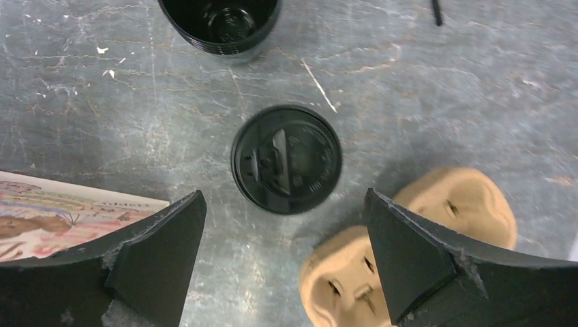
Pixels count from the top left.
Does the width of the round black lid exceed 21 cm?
no
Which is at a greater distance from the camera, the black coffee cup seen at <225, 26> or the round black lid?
the black coffee cup
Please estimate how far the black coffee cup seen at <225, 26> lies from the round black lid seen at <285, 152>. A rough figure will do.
16 cm
